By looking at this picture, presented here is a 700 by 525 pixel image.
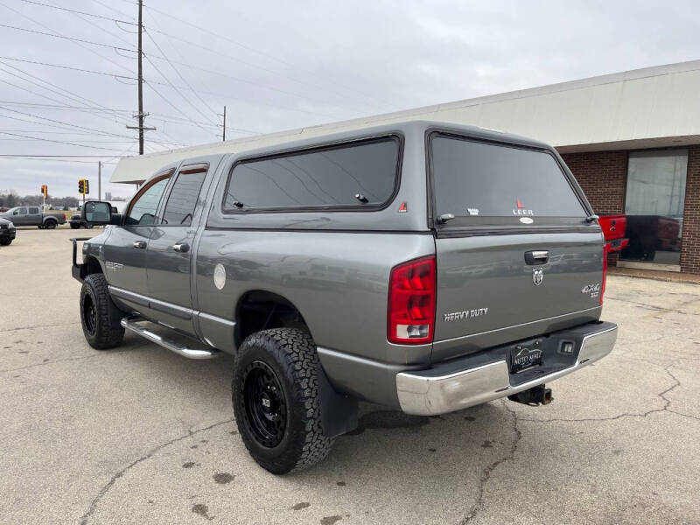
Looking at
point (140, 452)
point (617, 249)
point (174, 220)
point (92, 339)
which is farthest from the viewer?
point (617, 249)

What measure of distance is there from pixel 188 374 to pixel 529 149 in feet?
11.4

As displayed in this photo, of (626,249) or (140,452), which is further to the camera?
(626,249)

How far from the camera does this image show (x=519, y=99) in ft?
45.6

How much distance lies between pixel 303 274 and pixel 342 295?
0.33 metres

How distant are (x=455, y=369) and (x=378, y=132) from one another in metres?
1.33

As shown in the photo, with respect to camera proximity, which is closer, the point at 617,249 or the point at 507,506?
the point at 507,506

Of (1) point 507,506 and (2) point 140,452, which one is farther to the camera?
(2) point 140,452

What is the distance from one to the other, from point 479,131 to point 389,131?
65 centimetres

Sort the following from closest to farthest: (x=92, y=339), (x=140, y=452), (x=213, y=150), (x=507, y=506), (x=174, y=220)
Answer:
(x=507, y=506), (x=140, y=452), (x=174, y=220), (x=92, y=339), (x=213, y=150)

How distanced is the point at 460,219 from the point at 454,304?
1.50 feet

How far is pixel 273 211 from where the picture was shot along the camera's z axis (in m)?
3.32

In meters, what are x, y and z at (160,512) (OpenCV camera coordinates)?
(-0.94, 1.24, 2.58)

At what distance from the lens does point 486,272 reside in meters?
2.64

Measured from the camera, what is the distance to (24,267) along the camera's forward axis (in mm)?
13422

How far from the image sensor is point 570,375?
15.8ft

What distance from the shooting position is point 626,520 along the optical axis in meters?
2.56

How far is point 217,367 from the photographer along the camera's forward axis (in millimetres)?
4938

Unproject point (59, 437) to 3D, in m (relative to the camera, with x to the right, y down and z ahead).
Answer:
(-1.91, 1.15, 3.40)

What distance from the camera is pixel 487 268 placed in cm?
264

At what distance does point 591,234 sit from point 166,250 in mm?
3082

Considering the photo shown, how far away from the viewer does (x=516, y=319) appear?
112 inches

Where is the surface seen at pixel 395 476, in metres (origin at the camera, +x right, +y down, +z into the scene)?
(0.26, 1.23, 2.98)
